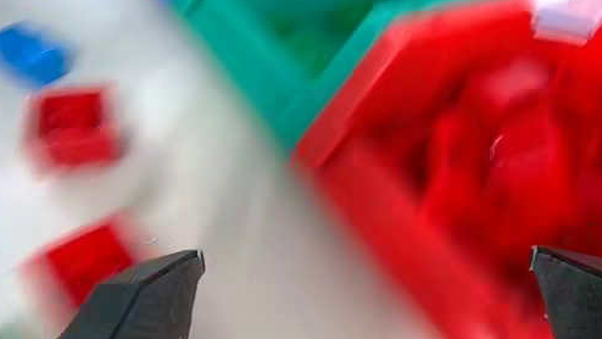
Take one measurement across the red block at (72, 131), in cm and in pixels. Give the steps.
Physical size ≈ 3.4 cm
Edges: (71, 89), (74, 167)
Apparent size = √((74 − 71)² + (167 − 89)²) = 78 px
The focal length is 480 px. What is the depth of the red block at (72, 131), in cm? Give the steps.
Depth = focal length × physical size ÷ apparent size = 480 × 3.4 ÷ 78 = 20.9 cm
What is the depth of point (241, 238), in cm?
21.5
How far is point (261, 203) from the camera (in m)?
0.23
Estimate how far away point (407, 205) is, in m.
0.18
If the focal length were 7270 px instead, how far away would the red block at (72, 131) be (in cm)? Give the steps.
Depth = focal length × physical size ÷ apparent size = 7270 × 3.4 ÷ 78 = 316.9 cm
